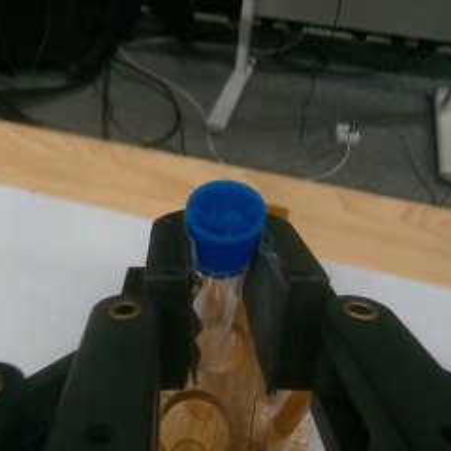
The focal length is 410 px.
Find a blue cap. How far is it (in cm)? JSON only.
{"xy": [226, 209], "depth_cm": 9.0}
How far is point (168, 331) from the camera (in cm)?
7.8
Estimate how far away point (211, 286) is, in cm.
9.4
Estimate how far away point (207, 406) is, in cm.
13.0
